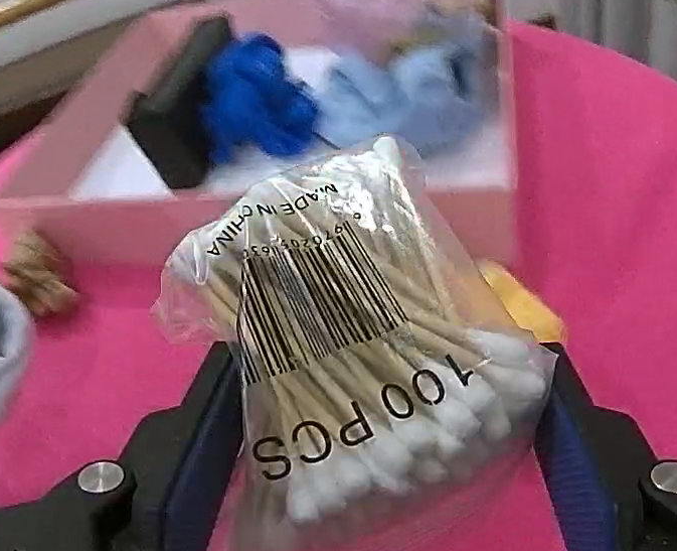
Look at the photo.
Input: What's the camera depth reading for the spot at pixel 486,307? (in centimetres)
Output: 11.2 cm
Input: Which one is more distant from the lens: the spot at pixel 520,410 or the spot at pixel 22,247?
Output: The spot at pixel 22,247
Input: Quick sanity check: the spot at pixel 493,150 more than 20 cm out from the camera?
Output: Yes
Input: So how far away from us is the spot at pixel 433,165 in this picture? (in centimetres)
Output: 28.4 cm
